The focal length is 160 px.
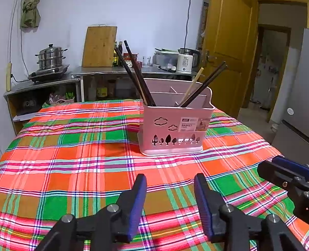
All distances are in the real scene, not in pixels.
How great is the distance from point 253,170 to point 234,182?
72 mm

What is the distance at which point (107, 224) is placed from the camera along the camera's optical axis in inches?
2.49

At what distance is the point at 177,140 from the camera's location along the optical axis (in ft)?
1.073

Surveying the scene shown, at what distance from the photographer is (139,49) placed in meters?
1.566

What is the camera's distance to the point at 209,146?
0.369m

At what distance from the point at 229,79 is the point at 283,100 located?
1.481 meters

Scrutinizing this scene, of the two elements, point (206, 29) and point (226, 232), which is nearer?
point (226, 232)

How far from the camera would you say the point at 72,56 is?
136.5 centimetres

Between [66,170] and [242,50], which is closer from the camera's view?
[66,170]

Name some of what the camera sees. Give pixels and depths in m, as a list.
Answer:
- kettle (186,61): 1.325 m
- plaid-covered table (68,166): 0.267 m
- steel counter (110,71): 1.222 m
- cutting board (99,46): 1.378 m
- steamer pot (52,56): 1.035 m

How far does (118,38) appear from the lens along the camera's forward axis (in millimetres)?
1445

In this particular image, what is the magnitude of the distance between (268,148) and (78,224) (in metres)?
0.467

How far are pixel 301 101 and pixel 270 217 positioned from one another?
1174mm

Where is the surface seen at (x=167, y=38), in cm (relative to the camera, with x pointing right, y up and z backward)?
(12.5, 99.1, -159.5)

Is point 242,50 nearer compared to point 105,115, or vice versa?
point 105,115

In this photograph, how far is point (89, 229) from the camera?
6.2cm

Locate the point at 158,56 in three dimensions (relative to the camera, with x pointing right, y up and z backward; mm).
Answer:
(35, 716, -1540)

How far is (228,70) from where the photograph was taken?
162.0 cm
